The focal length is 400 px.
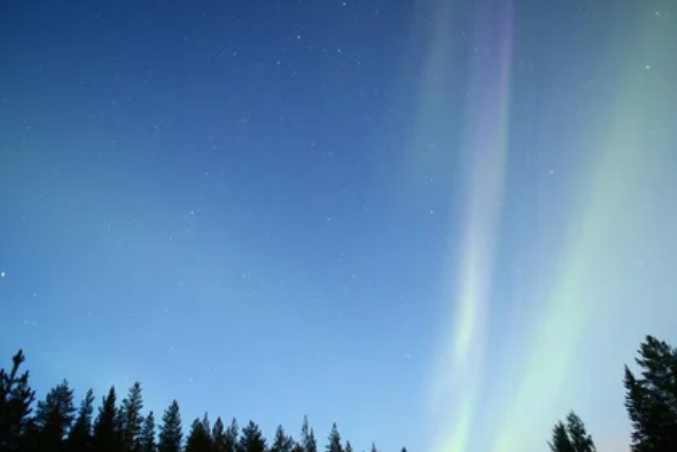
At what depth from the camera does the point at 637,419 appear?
41.2m

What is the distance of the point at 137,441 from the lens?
2296 inches

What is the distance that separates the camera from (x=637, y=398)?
136ft

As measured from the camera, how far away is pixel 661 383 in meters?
36.9

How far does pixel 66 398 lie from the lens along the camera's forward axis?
2040 inches

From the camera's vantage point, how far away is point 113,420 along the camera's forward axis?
47971mm
